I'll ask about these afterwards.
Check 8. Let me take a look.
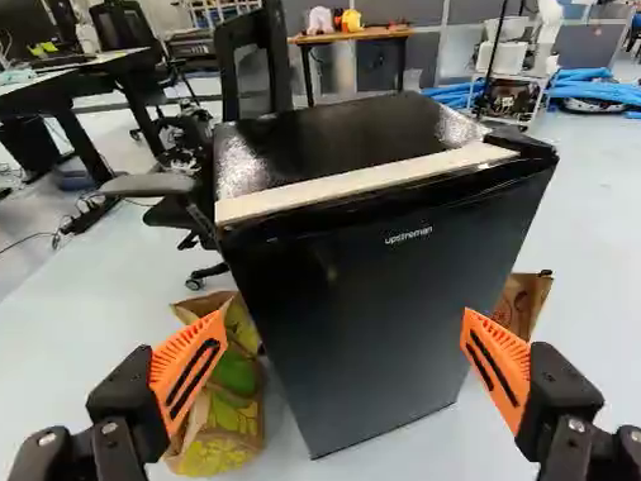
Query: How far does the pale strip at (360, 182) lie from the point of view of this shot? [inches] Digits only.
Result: 15.5
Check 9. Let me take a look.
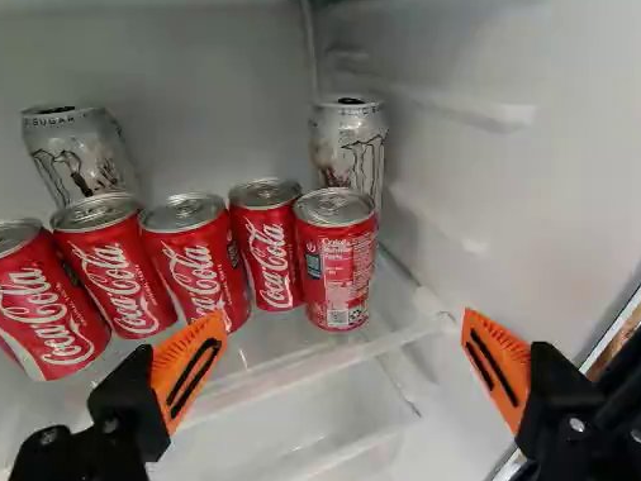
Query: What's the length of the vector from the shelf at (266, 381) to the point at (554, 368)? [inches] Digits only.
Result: 6.6
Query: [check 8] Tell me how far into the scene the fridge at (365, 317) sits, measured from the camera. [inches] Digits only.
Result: 19.1
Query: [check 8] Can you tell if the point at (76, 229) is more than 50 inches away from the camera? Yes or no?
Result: yes
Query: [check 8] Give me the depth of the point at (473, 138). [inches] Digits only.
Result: 18.4
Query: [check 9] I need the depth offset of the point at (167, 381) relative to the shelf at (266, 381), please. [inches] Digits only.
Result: -3.1
